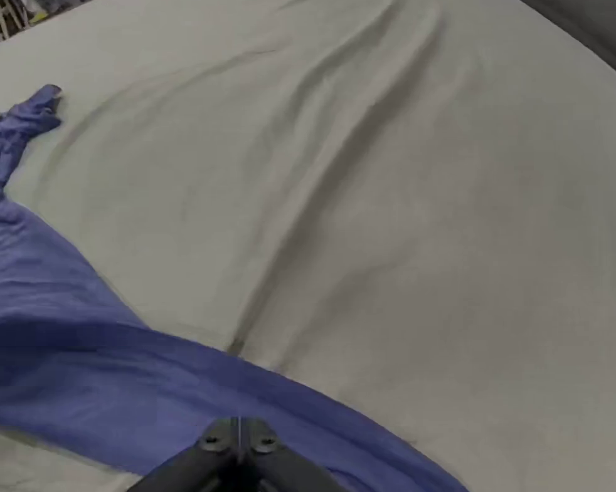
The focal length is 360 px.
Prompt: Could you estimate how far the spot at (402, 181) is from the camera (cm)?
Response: 28.2 centimeters.

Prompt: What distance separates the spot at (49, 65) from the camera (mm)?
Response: 539 millimeters.

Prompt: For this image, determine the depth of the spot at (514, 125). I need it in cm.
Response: 32.9 centimeters.

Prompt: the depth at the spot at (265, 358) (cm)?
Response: 20.4 centimeters.

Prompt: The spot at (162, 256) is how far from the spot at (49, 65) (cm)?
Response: 63.5 centimeters.

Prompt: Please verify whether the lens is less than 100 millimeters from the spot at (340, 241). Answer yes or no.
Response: No.

